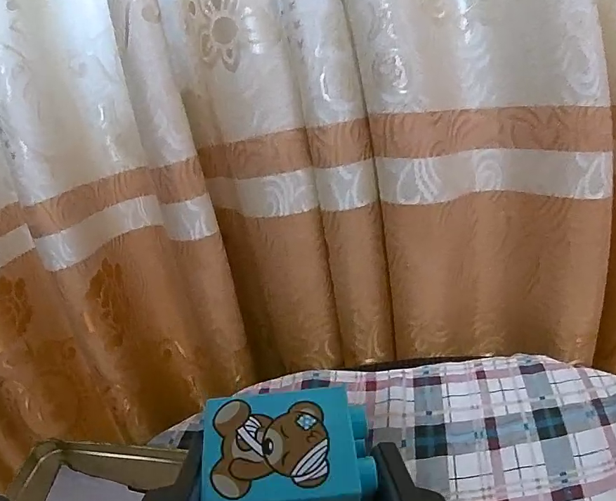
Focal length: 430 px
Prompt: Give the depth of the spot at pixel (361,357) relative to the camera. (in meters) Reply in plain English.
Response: The camera sees the spot at pixel (361,357) at a depth of 0.374 meters.

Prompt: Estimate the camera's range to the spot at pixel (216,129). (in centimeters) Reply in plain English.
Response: The spot at pixel (216,129) lies at roughly 33.7 centimeters from the camera.

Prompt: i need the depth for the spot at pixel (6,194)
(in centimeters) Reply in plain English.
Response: The depth of the spot at pixel (6,194) is 42.8 centimeters.

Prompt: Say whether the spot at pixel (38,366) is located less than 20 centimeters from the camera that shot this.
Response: No

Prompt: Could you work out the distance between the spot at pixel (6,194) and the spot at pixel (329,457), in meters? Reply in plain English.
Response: Taking depth into account, the spot at pixel (6,194) and the spot at pixel (329,457) are 0.512 meters apart.

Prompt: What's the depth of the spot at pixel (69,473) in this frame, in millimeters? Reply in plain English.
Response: Relative to the camera, the spot at pixel (69,473) sits at a depth of 223 millimeters.

